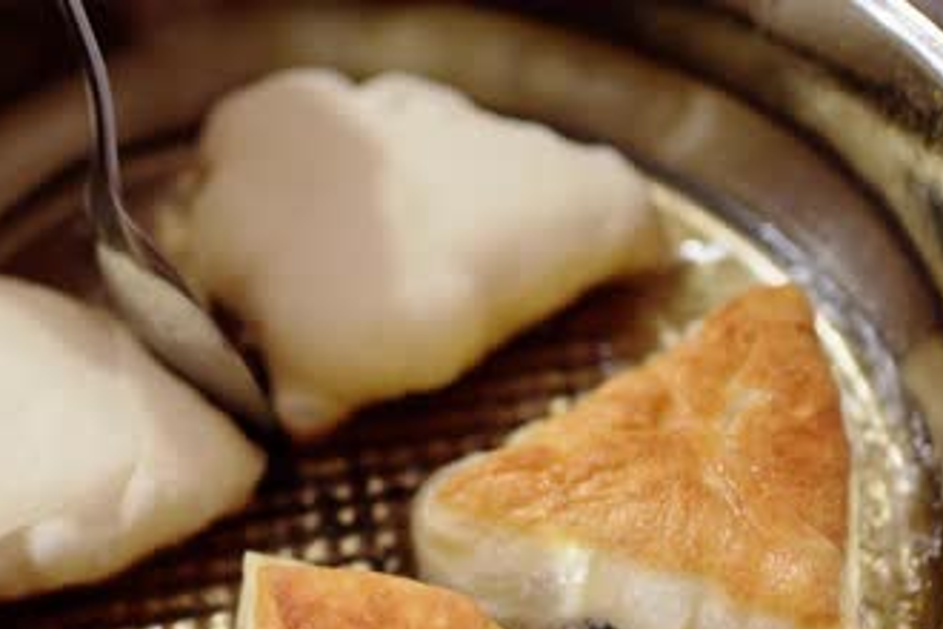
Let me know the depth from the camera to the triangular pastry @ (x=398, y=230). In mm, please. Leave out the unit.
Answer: 449
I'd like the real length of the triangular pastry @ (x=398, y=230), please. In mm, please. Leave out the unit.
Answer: 92
